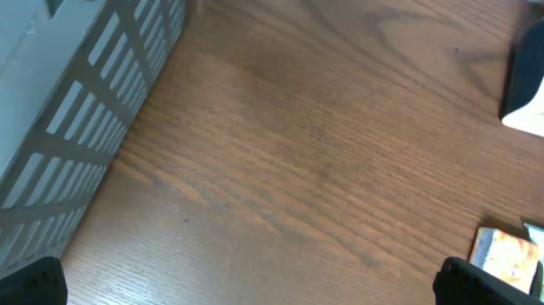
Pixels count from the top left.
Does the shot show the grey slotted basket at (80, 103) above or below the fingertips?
above

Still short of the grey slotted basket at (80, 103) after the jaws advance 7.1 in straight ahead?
no

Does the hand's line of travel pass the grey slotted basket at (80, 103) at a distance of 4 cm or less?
no

